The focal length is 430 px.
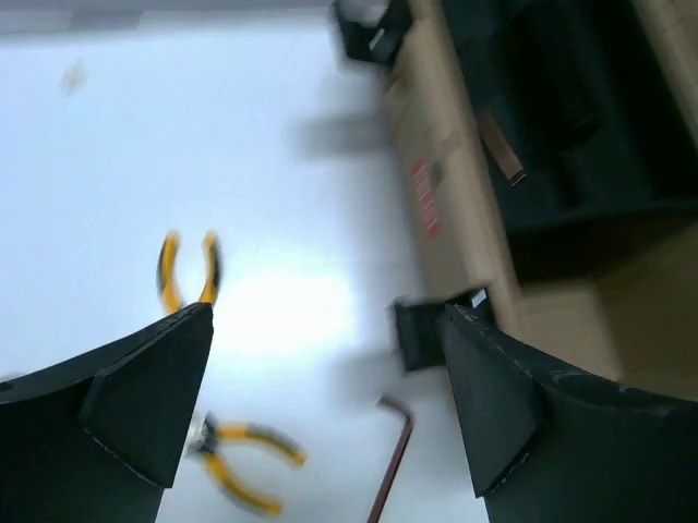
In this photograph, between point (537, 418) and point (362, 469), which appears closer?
point (537, 418)

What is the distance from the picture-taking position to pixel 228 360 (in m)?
0.405

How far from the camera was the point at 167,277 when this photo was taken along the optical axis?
0.409 m

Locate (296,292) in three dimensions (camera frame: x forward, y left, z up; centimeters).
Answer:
(43.4, 4.5, -2.7)

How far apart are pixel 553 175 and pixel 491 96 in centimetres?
9.0

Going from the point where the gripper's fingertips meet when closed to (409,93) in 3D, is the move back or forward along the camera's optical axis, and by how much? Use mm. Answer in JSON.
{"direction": "forward", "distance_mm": 188}

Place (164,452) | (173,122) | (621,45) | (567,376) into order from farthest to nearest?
(173,122) > (621,45) > (164,452) > (567,376)

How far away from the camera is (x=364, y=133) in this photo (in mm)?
499

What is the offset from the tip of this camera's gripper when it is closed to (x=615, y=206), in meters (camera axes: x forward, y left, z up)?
(0.164, -0.208, 0.060)

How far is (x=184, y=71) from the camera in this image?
48.4cm

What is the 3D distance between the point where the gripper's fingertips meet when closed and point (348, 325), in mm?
287

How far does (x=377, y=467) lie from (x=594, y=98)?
0.369 m

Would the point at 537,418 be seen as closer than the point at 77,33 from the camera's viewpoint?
Yes

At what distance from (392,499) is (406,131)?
1.141ft

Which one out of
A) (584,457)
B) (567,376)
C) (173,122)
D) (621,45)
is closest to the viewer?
(584,457)

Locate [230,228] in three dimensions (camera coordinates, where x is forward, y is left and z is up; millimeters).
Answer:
(442, 114, 39)

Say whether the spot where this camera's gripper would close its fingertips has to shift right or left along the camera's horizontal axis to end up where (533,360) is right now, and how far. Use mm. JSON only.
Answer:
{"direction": "right", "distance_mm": 48}

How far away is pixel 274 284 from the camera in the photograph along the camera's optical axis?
0.433 metres

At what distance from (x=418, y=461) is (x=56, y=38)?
59.0 centimetres

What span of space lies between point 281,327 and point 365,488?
0.169m

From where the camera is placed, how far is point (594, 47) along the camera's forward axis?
16.20 inches

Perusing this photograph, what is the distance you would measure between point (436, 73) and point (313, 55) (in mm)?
249

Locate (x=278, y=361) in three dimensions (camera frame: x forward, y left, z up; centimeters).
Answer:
(41.2, 6.0, -9.2)

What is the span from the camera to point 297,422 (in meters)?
0.400

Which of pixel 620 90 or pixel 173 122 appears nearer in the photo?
pixel 620 90

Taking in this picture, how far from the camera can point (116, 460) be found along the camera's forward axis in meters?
0.088

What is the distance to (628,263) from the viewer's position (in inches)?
16.50
